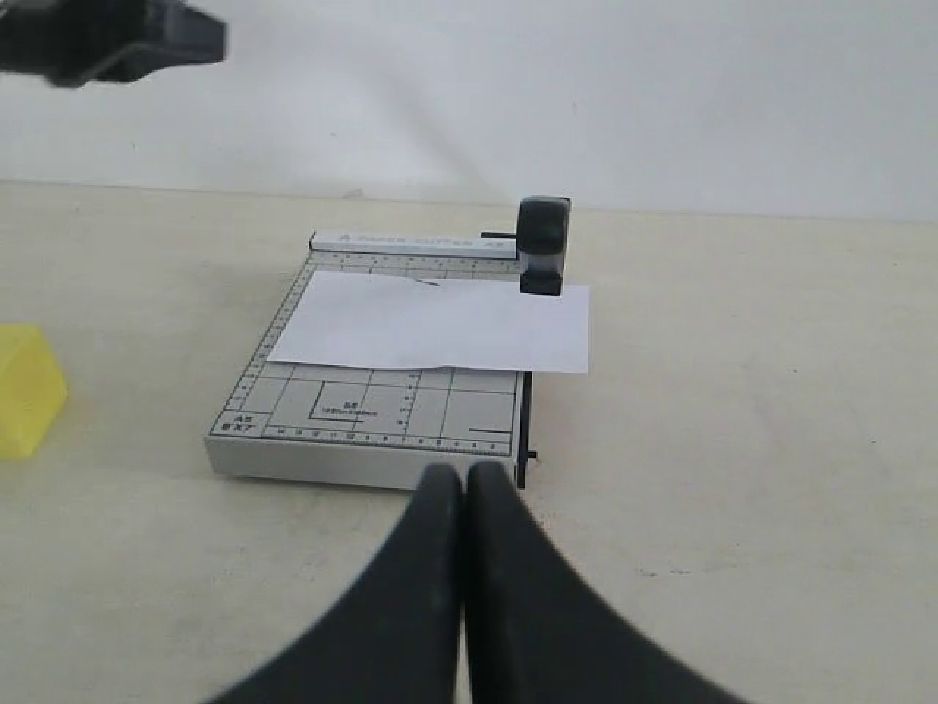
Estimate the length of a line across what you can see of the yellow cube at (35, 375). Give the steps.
Actual size ≈ 7.9 cm
Endpoints: (35, 326), (35, 452)
Apparent size = 452 − 326 = 126 px
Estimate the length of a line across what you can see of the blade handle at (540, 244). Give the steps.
Actual size ≈ 2.4 cm
Endpoints: (515, 242), (567, 247)
Apparent size = √((567 − 515)² + (247 − 242)²) = 52 px
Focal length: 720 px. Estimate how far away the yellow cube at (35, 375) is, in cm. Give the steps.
Distance from the camera = focal length × actual size ÷ apparent size = 720 × 7.9 ÷ 126 = 45.1 cm
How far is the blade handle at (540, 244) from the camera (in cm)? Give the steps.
Distance from the camera = focal length × actual size ÷ apparent size = 720 × 2.4 ÷ 52 = 33.2 cm
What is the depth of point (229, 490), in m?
0.42
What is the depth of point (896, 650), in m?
0.34
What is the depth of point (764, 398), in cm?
47.4
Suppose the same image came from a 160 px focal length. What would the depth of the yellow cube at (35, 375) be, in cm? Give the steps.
Distance from the camera = focal length × actual size ÷ apparent size = 160 × 7.9 ÷ 126 = 10.0 cm
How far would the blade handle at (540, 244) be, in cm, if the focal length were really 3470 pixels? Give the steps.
Distance from the camera = focal length × actual size ÷ apparent size = 3470 × 2.4 ÷ 52 = 160.2 cm
